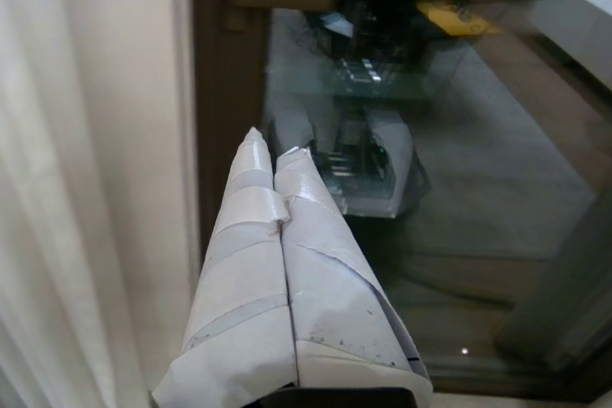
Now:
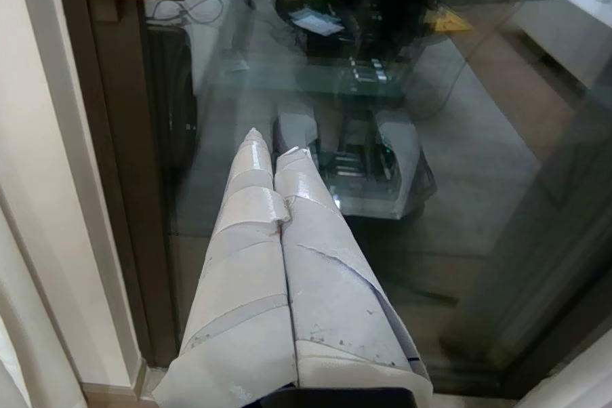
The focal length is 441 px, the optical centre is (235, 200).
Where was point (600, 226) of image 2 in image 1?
out of view
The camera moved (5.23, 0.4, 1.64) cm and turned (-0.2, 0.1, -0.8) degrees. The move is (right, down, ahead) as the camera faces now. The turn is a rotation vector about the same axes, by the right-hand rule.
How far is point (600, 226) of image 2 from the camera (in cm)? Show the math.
In image 1: out of view, so can't triangulate
Depth by eye ~ 72.1 cm
